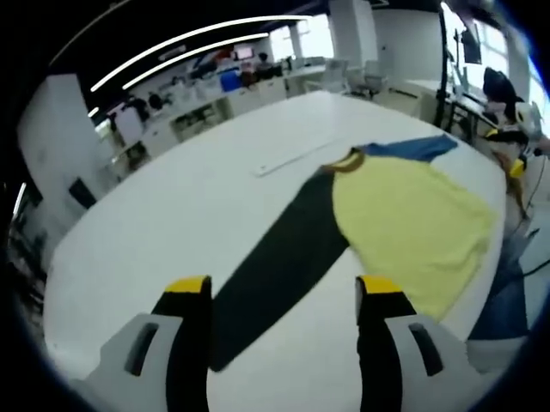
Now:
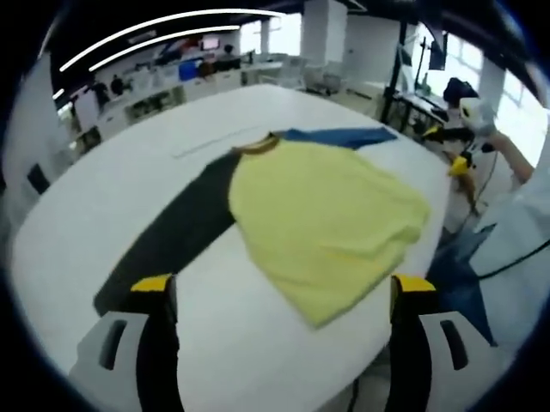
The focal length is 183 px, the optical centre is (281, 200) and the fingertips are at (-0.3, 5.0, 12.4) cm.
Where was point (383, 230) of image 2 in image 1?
[465, 243]
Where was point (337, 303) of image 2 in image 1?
[436, 312]
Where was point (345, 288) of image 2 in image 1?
[441, 299]
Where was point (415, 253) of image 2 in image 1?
[486, 262]
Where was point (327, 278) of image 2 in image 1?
[430, 291]
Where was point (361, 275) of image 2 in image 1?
[452, 286]
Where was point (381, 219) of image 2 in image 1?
[463, 232]
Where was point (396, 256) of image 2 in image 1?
[474, 266]
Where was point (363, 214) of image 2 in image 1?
[449, 229]
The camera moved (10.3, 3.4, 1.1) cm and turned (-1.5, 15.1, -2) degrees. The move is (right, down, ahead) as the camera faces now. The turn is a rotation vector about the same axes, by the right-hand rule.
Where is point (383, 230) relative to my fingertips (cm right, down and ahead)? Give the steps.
Match in image 1: (465, 243)
Lens distortion: too large to triangulate
Depth by eye ≈ 27.1 cm
Right of the camera ≈ 17.2 cm
Down from the camera ≈ 5.0 cm
From the fingertips = (right, down, depth) − fingertips = (17.2, 5.0, 27.1) − (-0.3, 5.0, 12.4) = (17.5, 0.0, 14.7) cm
Would closing now pinch that exact spot? no
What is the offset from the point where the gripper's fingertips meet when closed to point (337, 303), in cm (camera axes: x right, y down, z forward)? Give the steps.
Match in image 1: (436, 312)
Lens distortion: too large to triangulate
Depth by eye ≈ 19.5 cm
Right of the camera ≈ 7.0 cm
Down from the camera ≈ 12.9 cm
From the fingertips = (right, down, depth) − fingertips = (7.0, 12.9, 19.5) − (-0.3, 5.0, 12.4) = (7.3, 7.9, 7.1) cm
Would closing now pinch that exact spot? no
